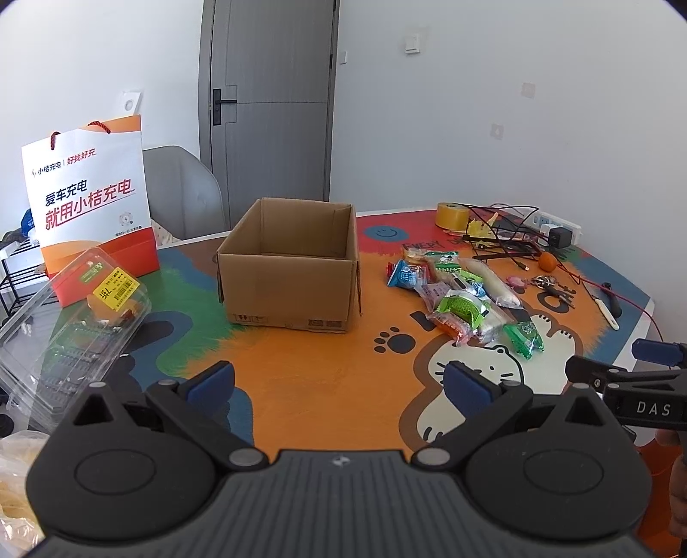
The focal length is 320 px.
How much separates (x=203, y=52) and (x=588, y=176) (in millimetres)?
1950

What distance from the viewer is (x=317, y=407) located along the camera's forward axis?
0.288 m

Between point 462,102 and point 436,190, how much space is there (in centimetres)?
40.0

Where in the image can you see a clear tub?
(86, 309)

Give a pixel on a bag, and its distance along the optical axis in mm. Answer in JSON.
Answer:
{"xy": [90, 202], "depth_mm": 352}

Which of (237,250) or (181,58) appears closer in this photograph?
(237,250)

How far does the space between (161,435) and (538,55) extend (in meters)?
1.161

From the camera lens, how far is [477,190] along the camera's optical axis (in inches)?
41.82

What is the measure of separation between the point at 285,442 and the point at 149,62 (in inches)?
78.95

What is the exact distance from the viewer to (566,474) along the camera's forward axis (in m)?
0.044

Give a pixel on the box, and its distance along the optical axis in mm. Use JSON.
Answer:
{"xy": [292, 266], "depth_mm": 327}

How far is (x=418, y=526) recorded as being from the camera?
0.041 meters

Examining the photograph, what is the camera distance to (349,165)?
6.160ft

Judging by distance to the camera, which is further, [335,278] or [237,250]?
[237,250]

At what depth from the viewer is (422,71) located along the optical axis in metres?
1.119

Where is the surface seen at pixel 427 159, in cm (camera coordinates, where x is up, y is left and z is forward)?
(55.6, -37.7, 126.9)

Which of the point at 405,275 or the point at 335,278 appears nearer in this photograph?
the point at 335,278

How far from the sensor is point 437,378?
0.324 meters

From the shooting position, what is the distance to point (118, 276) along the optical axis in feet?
1.075

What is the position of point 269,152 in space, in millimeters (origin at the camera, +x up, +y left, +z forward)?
(870, 447, 1886)
